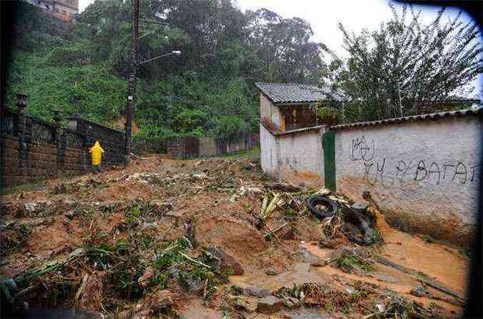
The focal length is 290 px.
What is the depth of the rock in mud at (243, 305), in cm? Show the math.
Edges: (233, 301), (256, 307)
Real span: about 28.8 cm
Span in pixels = sqrt((256 - 233)^2 + (307 - 301)^2) = 24 px
Distance = focal length * real span / span in pixels = 290 * 28.8 / 24 = 348.0 cm
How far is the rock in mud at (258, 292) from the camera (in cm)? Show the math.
Edges: (242, 290), (271, 294)
Real span: about 38.2 cm
Span in pixels = sqrt((271 - 242)^2 + (294 - 290)^2) = 29 px
Distance = focal length * real span / span in pixels = 290 * 38.2 / 29 = 382.0 cm
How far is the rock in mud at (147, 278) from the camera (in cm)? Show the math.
Edges: (153, 268), (140, 286)
Real span: about 28.0 cm
Span in pixels = sqrt((153 - 140)^2 + (286 - 268)^2) = 22 px
Distance = focal length * real span / span in pixels = 290 * 28.0 / 22 = 369.1 cm
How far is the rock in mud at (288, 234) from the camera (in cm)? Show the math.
Edges: (280, 236), (295, 236)
Real span: about 32.1 cm
Span in pixels = 295 - 280 = 15 px
Distance = focal length * real span / span in pixels = 290 * 32.1 / 15 = 620.6 cm
